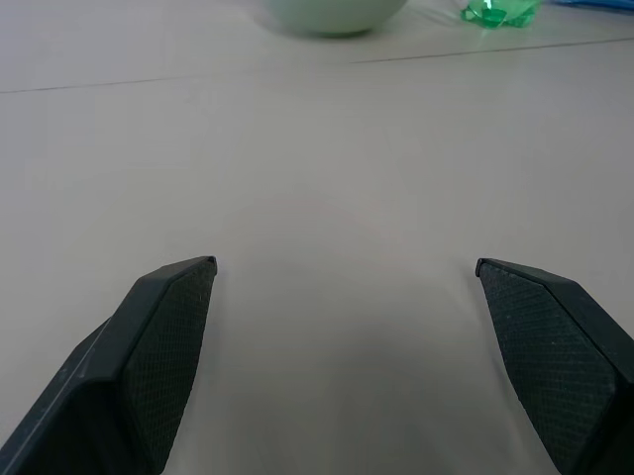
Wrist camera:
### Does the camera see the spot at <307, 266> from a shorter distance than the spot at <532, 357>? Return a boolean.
false

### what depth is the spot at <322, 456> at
The spot at <322, 456> is at a depth of 81mm.

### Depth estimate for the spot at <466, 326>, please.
The spot at <466, 326> appears at a camera distance of 103mm.

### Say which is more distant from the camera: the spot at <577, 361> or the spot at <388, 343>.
Between the spot at <577, 361> and the spot at <388, 343>, the object deeper in the scene is the spot at <388, 343>.

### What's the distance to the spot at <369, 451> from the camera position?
The range from the camera to the spot at <369, 451> is 82mm.

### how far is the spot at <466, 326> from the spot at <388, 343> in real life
In the real scene, the spot at <388, 343> and the spot at <466, 326> are separated by 22mm, point to point.

